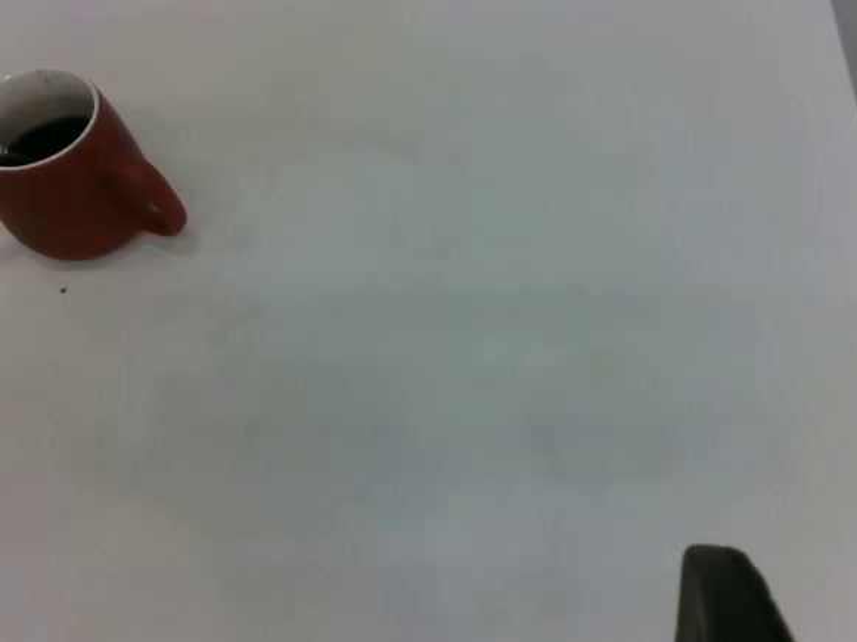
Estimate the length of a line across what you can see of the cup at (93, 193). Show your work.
Actual span ≈ 10.9 cm
Edge pixels: (93, 84), (93, 257)
Apparent span = 257 − 84 = 173 px
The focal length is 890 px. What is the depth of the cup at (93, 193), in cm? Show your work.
Depth = focal length × actual span ÷ apparent span = 890 × 10.9 ÷ 173 = 56.1 cm
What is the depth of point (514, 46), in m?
0.673
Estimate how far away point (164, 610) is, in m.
0.471
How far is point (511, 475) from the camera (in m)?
0.505
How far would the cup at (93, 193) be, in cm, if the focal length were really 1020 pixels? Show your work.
Depth = focal length × actual span ÷ apparent span = 1020 × 10.9 ÷ 173 = 64.3 cm
